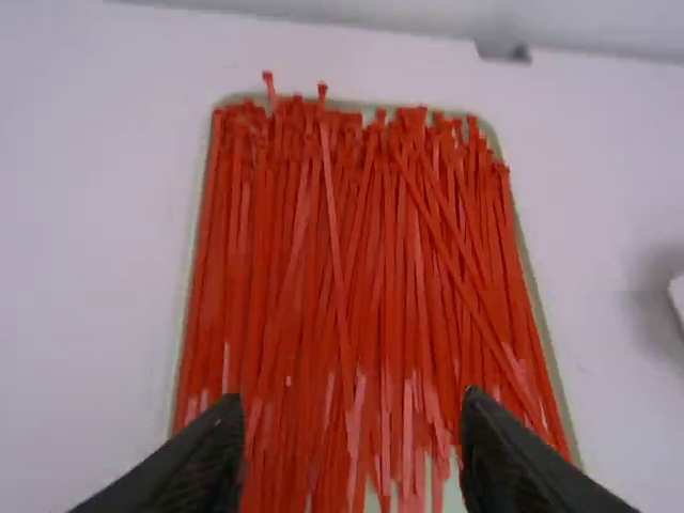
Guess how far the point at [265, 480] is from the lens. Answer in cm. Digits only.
24.1

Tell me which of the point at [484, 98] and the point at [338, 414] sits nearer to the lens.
point at [338, 414]

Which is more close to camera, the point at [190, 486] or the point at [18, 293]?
point at [190, 486]

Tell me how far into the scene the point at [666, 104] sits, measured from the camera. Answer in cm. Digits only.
48.4

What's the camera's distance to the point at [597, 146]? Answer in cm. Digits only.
43.1

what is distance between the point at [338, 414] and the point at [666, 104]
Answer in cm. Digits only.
52.0

